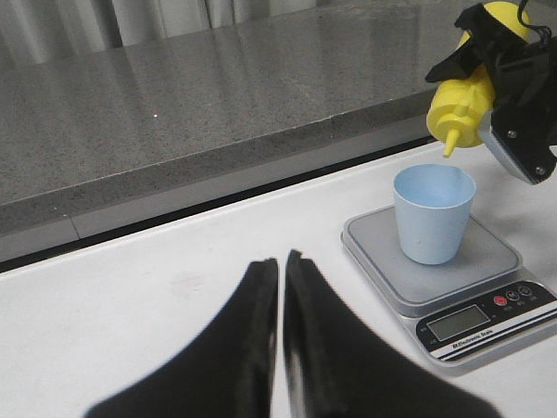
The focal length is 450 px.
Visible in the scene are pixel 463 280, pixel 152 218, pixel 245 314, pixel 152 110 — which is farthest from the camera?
pixel 152 110

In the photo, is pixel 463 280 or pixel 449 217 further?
pixel 463 280

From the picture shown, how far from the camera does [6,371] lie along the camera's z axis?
469mm

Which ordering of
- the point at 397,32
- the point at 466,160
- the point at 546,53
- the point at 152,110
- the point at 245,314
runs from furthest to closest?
the point at 397,32, the point at 152,110, the point at 466,160, the point at 546,53, the point at 245,314

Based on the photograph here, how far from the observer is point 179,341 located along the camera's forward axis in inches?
18.75

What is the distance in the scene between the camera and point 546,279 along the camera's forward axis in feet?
1.587

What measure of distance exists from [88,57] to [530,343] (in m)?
1.035

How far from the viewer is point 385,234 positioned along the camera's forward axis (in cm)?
51.3

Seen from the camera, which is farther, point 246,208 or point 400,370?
point 246,208

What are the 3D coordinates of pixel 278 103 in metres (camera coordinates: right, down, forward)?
(0.000, -0.164, 0.696)

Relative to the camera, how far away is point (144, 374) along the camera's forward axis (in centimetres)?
44.8

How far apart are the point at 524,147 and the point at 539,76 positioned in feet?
0.203

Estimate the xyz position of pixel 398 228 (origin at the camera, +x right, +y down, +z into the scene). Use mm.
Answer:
(123, 20, 466)

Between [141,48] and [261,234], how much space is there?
680 millimetres

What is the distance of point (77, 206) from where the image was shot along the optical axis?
1.914ft

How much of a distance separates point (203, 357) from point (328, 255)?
1.551ft

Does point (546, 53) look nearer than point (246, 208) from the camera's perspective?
Yes

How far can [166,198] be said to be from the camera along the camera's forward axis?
62.5 centimetres

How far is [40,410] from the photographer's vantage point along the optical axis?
43.0cm

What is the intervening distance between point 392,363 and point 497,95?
0.395m

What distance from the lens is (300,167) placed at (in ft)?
2.220

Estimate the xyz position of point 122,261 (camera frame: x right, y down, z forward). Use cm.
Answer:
(-19.8, 6.7, 58.5)

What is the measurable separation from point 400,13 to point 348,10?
144 millimetres
